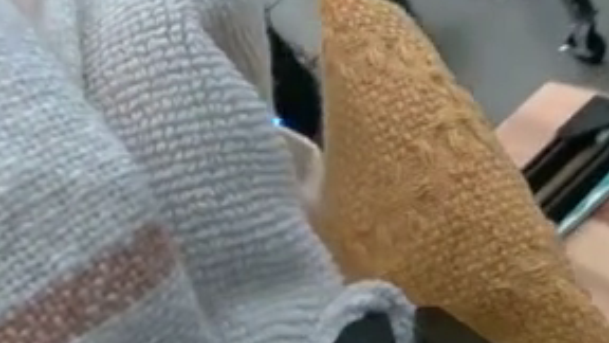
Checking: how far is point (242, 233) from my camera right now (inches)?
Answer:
Approximately 4.0 inches.
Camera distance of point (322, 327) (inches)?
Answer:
Approximately 3.9 inches.
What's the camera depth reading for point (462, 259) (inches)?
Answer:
Roughly 4.1 inches from the viewpoint.
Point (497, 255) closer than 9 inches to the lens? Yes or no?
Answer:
yes
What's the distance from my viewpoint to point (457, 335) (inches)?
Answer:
3.6 inches.
